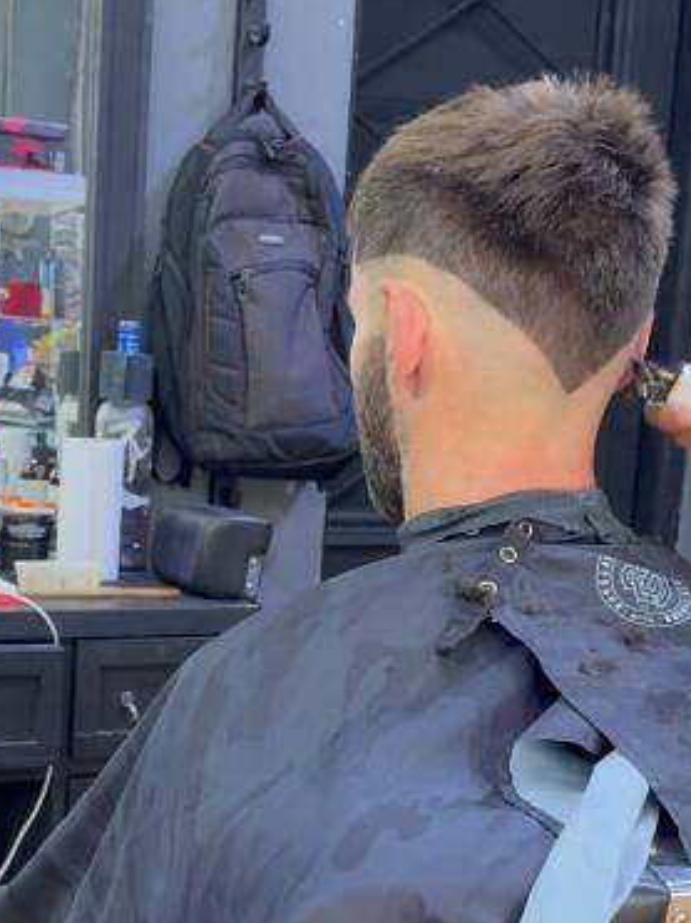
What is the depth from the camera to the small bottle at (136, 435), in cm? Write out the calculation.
Edges: (124, 321), (123, 570)
Actual span parallel to the image plane ≈ 36.0 cm
Span in the image = sqrt((124 - 123)^2 + (570 - 321)^2) = 249 px
Focal length ≈ 1530 px
Distance from the camera = focal length * actual span / span in the image = 1530 * 36.0 / 249 = 221.2 cm
